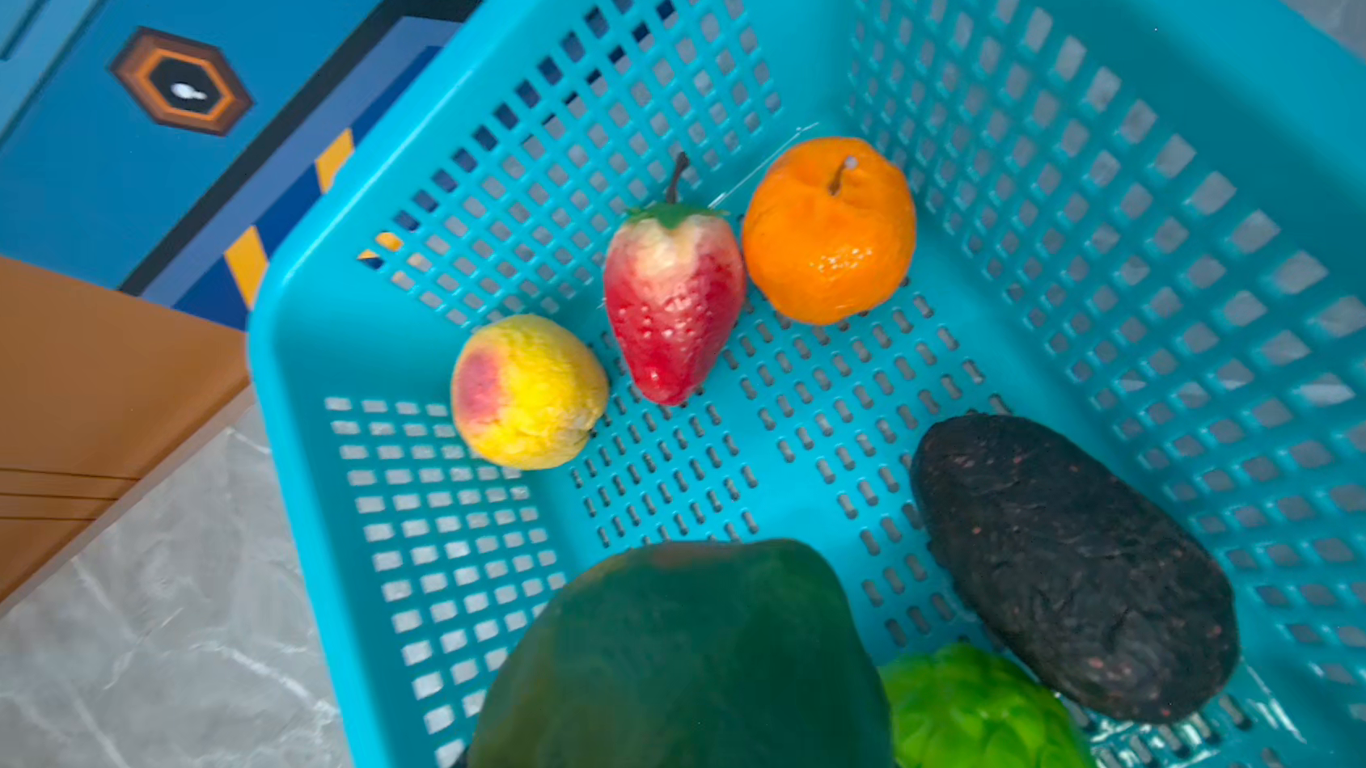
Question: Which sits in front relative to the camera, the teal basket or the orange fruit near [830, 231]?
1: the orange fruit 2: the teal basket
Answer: 2

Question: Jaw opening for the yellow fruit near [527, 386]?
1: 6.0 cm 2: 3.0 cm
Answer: 1

